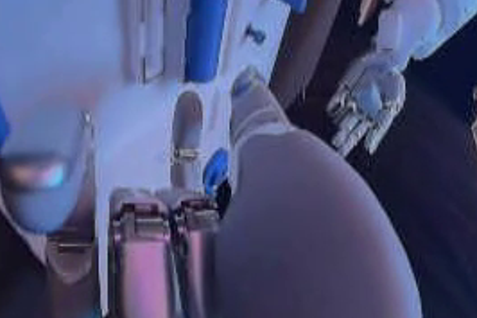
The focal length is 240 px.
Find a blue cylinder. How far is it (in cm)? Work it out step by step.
Pixel: (205, 27)
Endpoints: (187, 27), (223, 31)
Size in the image = sqrt((223 - 187)^2 + (31 - 27)^2) = 36 px
True size ≈ 2.6 cm
Distance = focal length * true size / size in the image = 240 * 2.6 / 36 = 17.3 cm
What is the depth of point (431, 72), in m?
1.854
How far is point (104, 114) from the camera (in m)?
0.154
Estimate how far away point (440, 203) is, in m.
1.133
